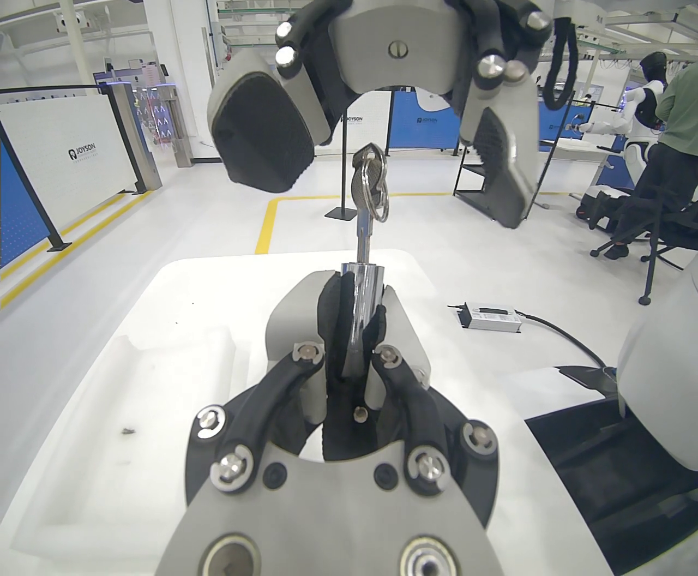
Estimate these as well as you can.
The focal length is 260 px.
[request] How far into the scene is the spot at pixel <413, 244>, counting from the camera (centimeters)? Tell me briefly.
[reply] In this image, the depth of the spot at pixel <413, 244> is roughly 209.7 cm.
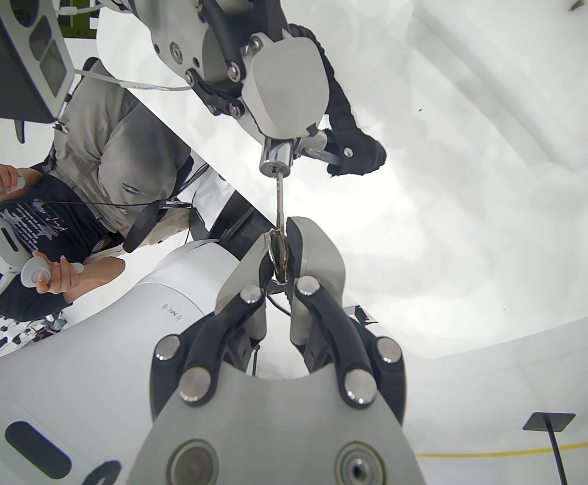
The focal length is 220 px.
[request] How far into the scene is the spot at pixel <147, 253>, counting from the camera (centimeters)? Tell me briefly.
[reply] In this image, the depth of the spot at pixel <147, 253> is roughly 190.3 cm.
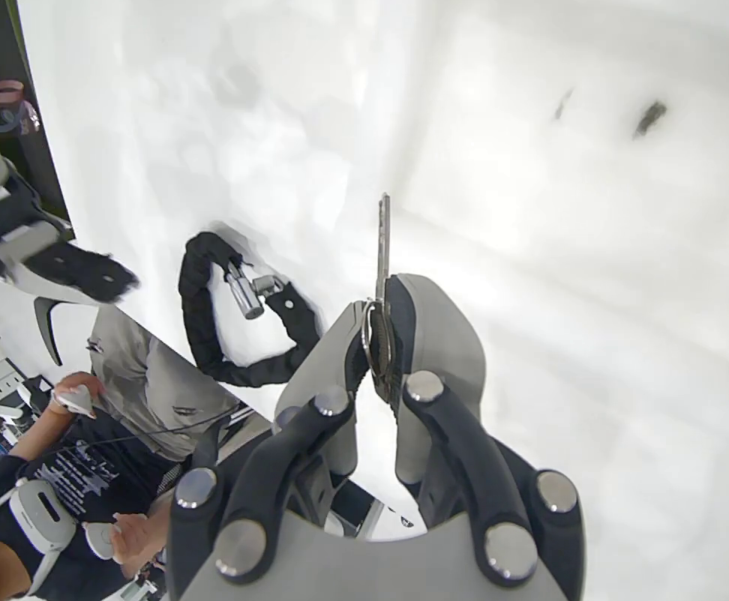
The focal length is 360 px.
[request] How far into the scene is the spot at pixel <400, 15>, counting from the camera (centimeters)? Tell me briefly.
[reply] In this image, the depth of the spot at pixel <400, 15> is roughly 18.5 cm.
